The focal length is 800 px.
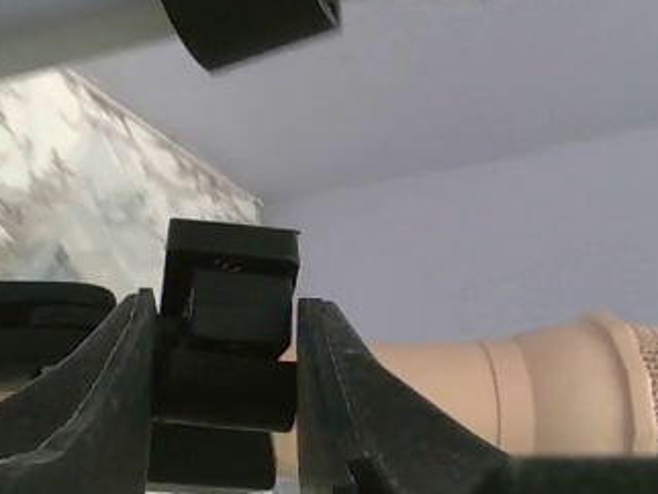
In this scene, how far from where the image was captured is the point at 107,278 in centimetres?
66.2

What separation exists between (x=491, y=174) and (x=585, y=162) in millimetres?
114

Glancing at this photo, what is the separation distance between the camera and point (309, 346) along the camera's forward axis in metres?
0.114

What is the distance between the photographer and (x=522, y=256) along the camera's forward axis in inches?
39.67

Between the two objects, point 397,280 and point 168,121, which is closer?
point 168,121

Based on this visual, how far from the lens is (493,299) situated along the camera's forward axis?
100.7 cm

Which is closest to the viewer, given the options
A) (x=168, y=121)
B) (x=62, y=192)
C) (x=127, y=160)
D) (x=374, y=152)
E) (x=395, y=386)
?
(x=395, y=386)

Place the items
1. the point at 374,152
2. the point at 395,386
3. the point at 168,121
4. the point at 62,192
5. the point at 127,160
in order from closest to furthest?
1. the point at 395,386
2. the point at 62,192
3. the point at 127,160
4. the point at 168,121
5. the point at 374,152

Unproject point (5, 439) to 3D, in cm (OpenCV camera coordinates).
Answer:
(-3.3, 2.0, 8.0)

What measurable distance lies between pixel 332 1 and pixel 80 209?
49.2cm

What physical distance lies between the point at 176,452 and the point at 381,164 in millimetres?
888

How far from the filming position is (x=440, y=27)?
2.313 ft

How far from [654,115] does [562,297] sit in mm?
239

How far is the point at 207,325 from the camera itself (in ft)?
0.424

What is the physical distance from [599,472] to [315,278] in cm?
104.7

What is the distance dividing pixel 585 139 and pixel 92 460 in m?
1.000

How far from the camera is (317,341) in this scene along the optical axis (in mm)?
115

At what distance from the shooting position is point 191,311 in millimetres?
131

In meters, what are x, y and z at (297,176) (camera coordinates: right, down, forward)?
(-0.042, -0.091, 1.026)

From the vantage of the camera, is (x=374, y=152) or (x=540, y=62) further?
(x=374, y=152)

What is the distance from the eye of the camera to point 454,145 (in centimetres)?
98.1

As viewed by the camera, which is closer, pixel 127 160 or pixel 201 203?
pixel 127 160

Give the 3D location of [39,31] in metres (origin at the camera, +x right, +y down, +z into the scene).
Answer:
(-0.082, -0.061, 0.219)
